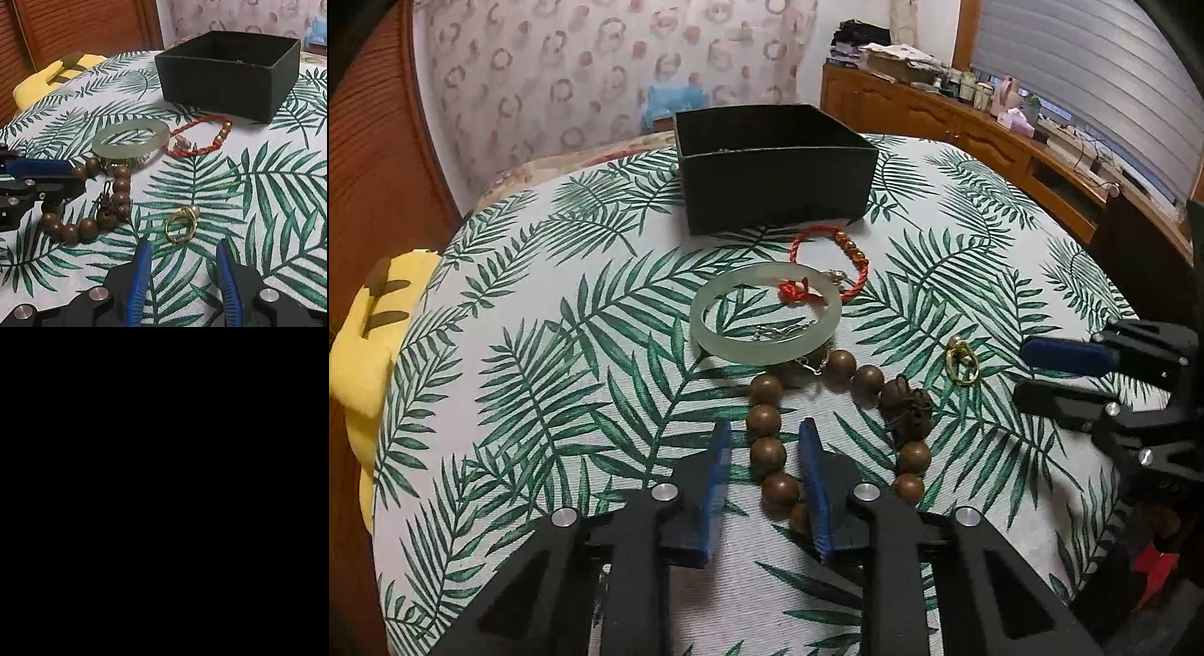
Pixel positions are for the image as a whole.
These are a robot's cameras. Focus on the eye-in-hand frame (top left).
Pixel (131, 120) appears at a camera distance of 27.5 cm.
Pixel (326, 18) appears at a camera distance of 142.1 cm.
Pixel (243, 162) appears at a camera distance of 18.9 cm.
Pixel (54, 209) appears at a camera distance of 18.4 cm.
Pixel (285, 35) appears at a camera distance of 170.5 cm.
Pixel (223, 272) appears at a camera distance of 9.4 cm.
